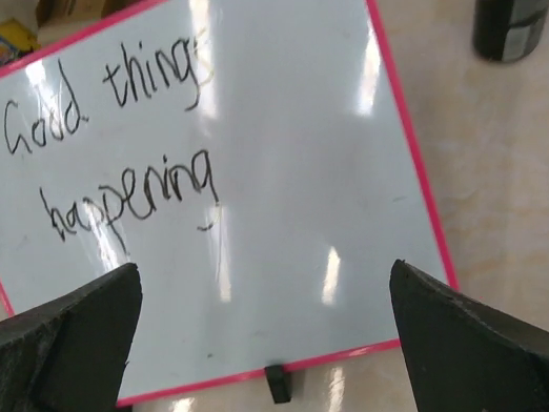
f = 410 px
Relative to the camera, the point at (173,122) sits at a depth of 288 mm.
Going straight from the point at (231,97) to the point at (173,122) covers 46 mm.
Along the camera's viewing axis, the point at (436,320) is 105 mm out.
